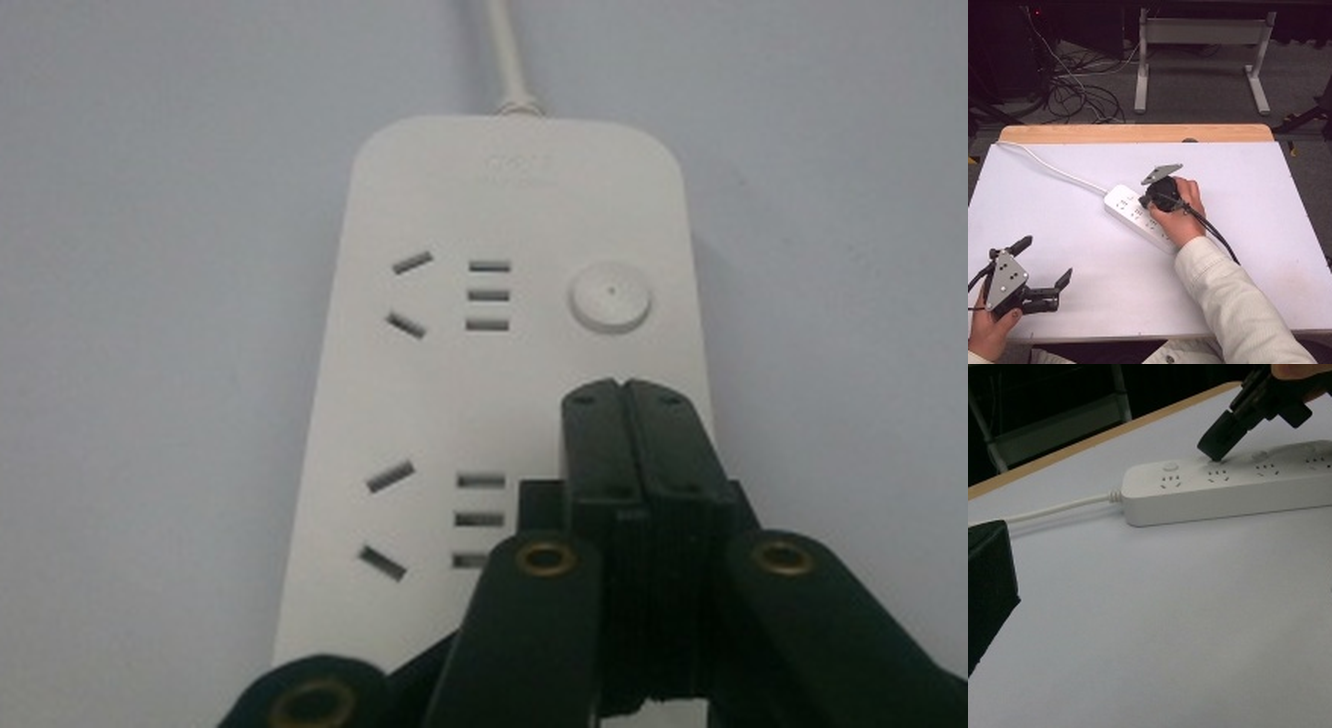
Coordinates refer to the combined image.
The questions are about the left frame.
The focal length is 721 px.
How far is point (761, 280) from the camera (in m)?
0.18
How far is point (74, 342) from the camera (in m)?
0.16
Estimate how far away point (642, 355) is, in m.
0.13
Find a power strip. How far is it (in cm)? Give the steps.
Position in the image: (497, 381)
Endpoints: (329, 324), (707, 387)
Apparent span = √((707 − 329)² + (387 − 324)²) = 383 px
Physical span ≈ 6.7 cm
Distance from the camera = focal length × physical span / apparent span = 721 × 6.7 / 383 = 12.6 cm
